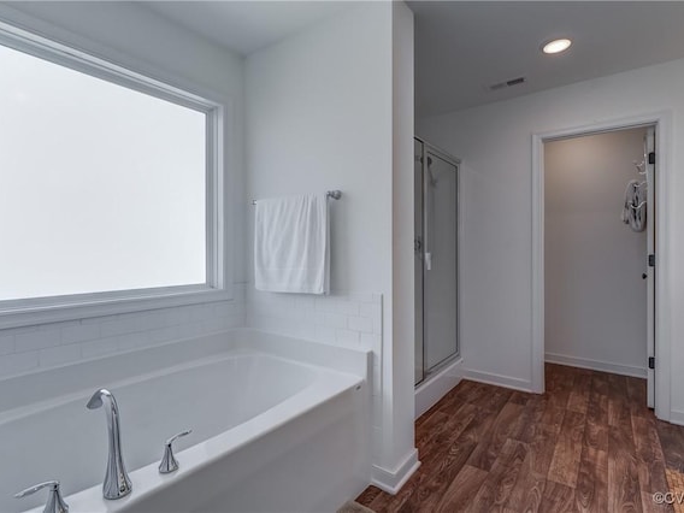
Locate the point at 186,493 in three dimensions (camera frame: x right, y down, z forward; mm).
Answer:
(-460, 699, 1035)

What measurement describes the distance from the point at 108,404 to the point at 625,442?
2.69 metres

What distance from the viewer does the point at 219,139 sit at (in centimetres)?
231

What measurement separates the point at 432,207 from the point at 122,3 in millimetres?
2288

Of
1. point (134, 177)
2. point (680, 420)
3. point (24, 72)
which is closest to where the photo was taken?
point (24, 72)

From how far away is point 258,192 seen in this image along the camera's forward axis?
91.2 inches

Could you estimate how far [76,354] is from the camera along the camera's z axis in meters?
1.64

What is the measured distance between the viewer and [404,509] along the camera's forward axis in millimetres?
1594

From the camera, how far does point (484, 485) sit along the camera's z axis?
1.73 metres

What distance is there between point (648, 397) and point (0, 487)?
12.1ft

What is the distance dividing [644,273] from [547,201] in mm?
1033

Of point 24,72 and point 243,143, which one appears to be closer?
point 24,72

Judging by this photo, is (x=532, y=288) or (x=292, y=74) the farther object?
(x=532, y=288)

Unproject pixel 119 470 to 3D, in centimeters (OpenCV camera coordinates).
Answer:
(-61, 59, 96)

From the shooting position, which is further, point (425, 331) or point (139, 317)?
point (425, 331)

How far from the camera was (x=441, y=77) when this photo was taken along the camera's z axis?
8.55 ft

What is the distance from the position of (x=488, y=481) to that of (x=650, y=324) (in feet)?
5.98

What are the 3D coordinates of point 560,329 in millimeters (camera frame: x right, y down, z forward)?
(2190, 730, 3495)

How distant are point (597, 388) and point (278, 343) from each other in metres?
2.68

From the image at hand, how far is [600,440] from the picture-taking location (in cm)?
211

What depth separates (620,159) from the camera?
3.22 metres

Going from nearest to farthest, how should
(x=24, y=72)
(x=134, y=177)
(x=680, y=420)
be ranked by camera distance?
(x=24, y=72) < (x=134, y=177) < (x=680, y=420)

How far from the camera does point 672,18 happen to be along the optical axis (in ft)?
6.32
